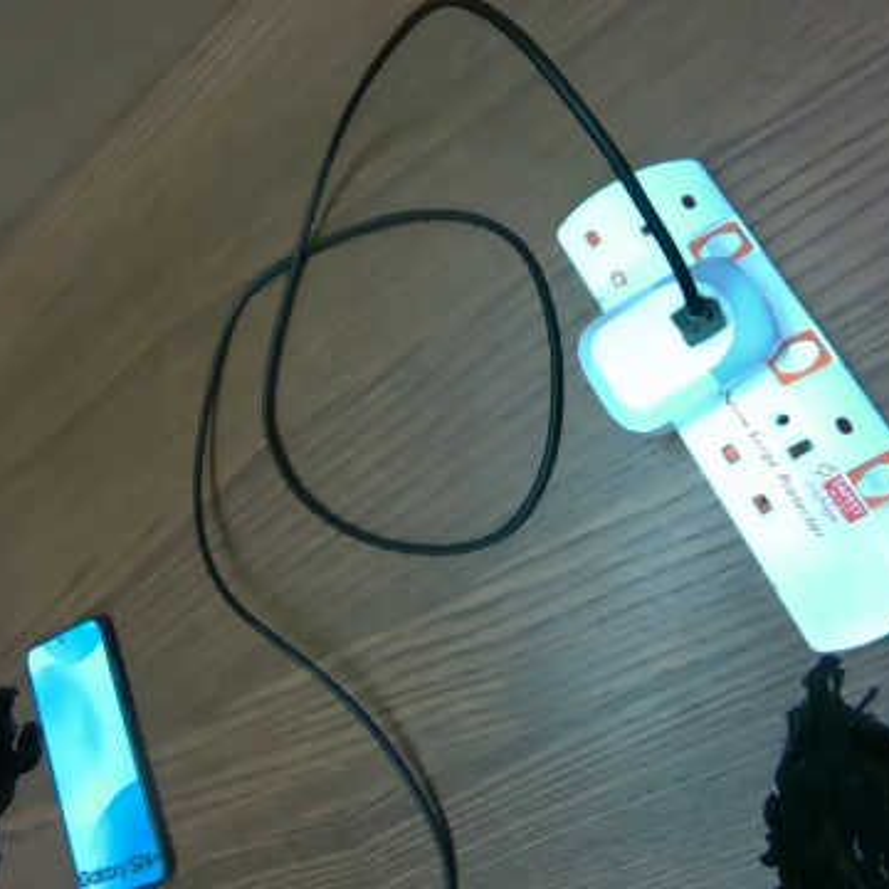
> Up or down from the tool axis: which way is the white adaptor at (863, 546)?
Shift down.
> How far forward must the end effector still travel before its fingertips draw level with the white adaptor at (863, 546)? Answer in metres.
0.177 metres in the pointing direction.
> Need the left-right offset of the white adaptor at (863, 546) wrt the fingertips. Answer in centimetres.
About 16.6 centimetres right, I think.
